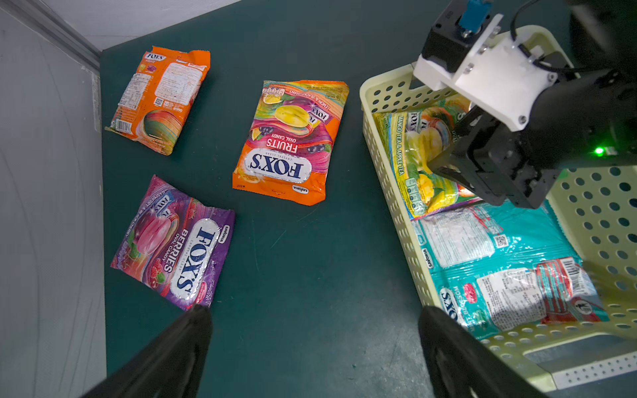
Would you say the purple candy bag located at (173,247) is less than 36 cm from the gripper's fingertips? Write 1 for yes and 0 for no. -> 1
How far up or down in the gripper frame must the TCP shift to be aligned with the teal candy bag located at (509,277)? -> down: 10.8 cm
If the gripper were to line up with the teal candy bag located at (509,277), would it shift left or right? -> right
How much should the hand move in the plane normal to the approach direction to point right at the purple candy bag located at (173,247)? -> left: 18.1 cm; down: 10.0 cm
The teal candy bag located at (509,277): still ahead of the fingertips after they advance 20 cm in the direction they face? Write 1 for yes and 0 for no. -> 0
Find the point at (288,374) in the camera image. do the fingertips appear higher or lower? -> higher
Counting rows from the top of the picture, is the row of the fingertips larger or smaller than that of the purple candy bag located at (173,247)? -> larger
